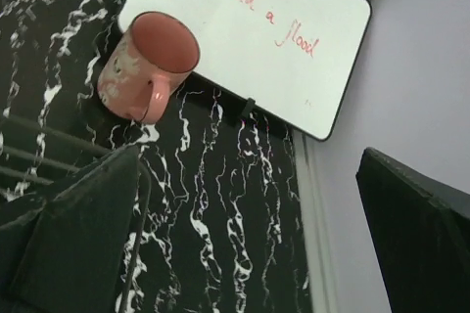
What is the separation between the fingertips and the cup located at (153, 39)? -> It's 0.342 metres.
